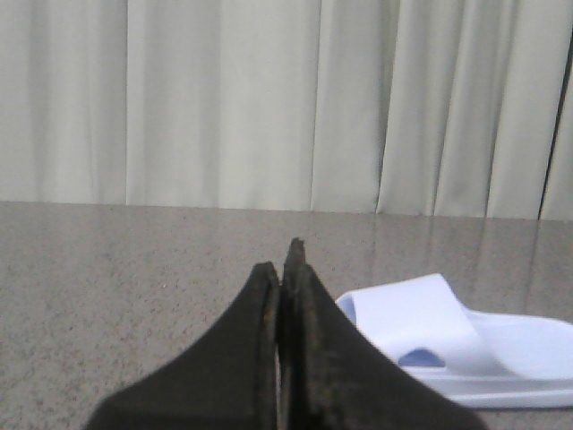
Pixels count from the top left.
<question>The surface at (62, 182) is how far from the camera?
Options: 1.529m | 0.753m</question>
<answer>0.753m</answer>
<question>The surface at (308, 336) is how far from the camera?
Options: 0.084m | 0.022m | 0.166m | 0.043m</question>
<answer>0.084m</answer>
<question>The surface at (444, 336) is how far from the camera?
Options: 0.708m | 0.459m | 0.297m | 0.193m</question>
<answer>0.297m</answer>
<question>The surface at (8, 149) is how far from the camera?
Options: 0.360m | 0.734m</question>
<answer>0.734m</answer>
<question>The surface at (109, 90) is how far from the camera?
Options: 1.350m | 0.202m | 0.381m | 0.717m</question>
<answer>0.717m</answer>
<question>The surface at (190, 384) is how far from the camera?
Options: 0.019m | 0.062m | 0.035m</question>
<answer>0.062m</answer>
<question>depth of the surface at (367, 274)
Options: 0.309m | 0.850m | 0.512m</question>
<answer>0.512m</answer>
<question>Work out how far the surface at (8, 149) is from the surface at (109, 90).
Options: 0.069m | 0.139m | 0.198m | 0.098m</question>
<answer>0.198m</answer>
